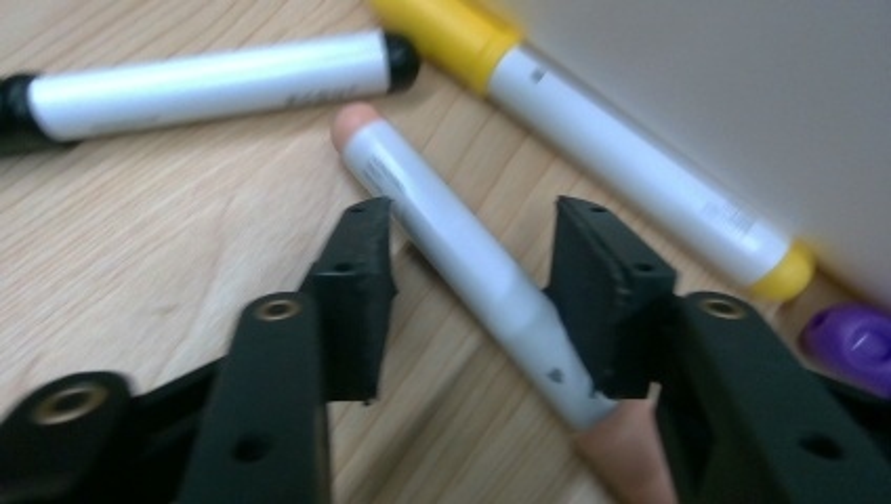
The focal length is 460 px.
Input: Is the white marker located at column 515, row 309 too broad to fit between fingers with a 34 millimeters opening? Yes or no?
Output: no
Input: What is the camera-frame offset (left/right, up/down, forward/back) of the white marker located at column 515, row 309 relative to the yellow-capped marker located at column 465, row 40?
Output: right by 10 millimeters, down by 66 millimeters, back by 21 millimeters
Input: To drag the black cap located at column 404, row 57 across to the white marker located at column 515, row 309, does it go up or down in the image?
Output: down
